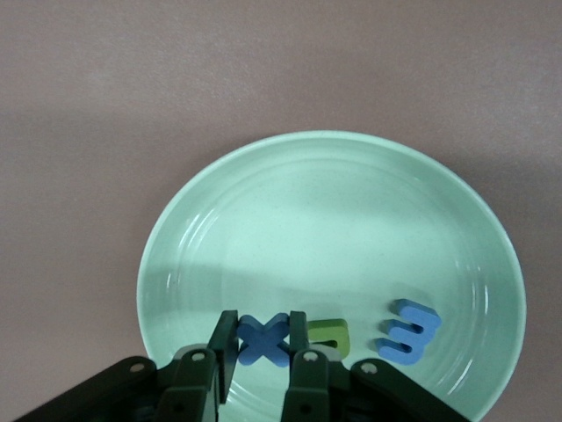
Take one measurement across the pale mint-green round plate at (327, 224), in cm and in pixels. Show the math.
Real size ≈ 18.4 cm
Edge pixels: (152, 231), (524, 295)
Size in pixels = √((524 − 152)² + (295 − 231)²) = 377 px
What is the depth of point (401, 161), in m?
0.159
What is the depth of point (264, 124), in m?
0.182
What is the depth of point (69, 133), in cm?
19.3
